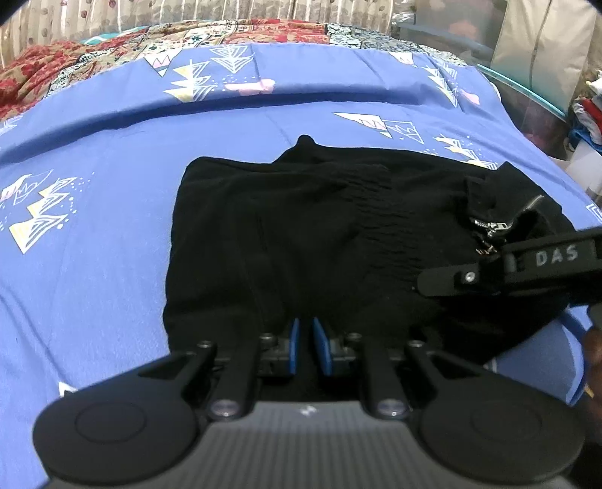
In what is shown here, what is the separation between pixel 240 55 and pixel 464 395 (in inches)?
22.86

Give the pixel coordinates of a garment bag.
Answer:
(537, 56)

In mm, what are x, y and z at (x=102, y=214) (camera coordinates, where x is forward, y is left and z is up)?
(210, 194, 43)

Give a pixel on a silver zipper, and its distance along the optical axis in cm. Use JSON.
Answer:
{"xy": [492, 225], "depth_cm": 20.6}

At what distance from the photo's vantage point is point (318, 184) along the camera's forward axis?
198mm

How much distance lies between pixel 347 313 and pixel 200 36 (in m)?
0.646

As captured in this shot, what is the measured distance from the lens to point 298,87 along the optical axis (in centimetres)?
42.2

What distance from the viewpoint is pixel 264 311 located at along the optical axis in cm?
14.8

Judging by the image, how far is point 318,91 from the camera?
0.439 meters

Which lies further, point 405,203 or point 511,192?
point 511,192

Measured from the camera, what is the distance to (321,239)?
0.569ft

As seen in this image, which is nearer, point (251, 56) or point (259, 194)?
point (259, 194)

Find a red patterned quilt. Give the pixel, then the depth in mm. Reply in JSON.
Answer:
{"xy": [113, 56], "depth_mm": 367}

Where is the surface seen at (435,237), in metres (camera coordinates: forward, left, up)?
(0.203, -0.100, 0.017)

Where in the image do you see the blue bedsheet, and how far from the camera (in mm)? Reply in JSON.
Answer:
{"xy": [93, 210], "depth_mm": 212}

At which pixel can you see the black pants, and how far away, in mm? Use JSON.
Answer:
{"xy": [301, 233], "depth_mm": 174}

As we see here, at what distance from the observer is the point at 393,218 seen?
0.199 meters

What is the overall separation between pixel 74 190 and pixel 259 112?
298 millimetres

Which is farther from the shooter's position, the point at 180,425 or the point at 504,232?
the point at 504,232

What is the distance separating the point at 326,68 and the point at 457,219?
416mm

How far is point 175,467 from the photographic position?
3.9 centimetres

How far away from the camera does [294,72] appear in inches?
16.81
